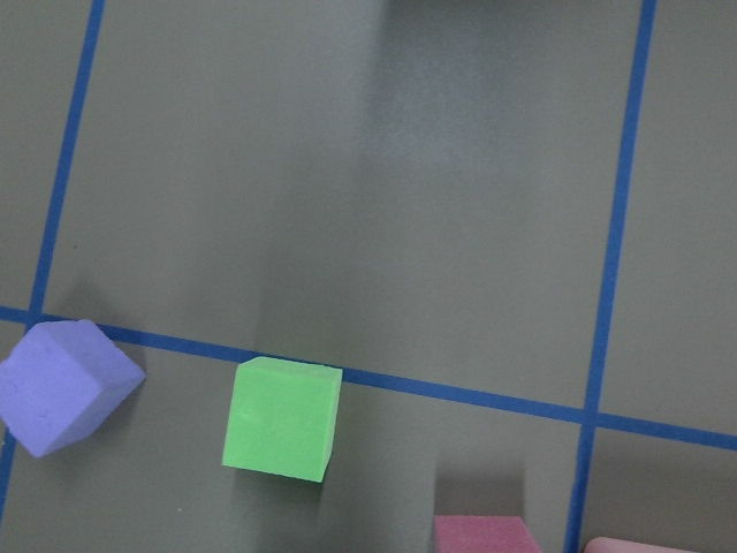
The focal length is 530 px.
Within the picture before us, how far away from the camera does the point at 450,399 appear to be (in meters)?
0.364

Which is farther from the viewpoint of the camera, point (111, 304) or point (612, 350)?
point (111, 304)

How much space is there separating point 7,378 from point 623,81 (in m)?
0.443

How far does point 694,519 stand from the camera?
0.352 metres

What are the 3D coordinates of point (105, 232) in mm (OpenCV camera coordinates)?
(-191, -31, 385)

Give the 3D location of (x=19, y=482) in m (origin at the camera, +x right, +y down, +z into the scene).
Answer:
(-0.253, 0.150, 0.382)

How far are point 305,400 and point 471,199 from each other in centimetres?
17.6

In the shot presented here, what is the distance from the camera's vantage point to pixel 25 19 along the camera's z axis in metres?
0.394

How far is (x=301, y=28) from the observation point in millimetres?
381

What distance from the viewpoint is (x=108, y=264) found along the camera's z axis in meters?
0.384

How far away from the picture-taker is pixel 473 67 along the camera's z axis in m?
0.372

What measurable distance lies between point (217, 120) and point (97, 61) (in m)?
0.102

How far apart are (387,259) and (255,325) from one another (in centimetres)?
10.4

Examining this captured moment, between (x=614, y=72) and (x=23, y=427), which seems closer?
(x=23, y=427)

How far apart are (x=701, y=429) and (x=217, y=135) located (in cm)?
39.0

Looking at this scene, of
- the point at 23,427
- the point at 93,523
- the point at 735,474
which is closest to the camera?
the point at 23,427

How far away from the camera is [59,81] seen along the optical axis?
0.390 metres

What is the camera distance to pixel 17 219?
0.388m

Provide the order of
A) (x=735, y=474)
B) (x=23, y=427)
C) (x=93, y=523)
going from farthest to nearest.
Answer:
1. (x=93, y=523)
2. (x=735, y=474)
3. (x=23, y=427)

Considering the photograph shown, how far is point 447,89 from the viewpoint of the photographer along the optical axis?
1.221 ft

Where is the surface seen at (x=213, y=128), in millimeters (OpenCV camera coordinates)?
(-112, -105, 382)

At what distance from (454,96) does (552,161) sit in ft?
0.268

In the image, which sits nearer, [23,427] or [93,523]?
[23,427]
